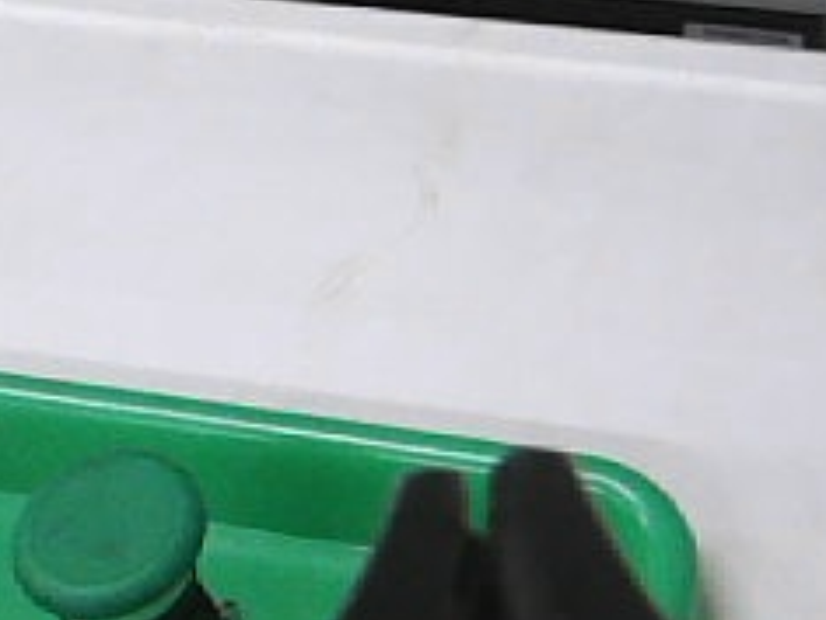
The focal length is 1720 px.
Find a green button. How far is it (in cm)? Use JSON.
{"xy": [110, 534], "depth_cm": 34.3}
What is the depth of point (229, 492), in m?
0.431
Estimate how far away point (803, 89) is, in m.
0.546
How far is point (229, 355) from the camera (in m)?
0.479
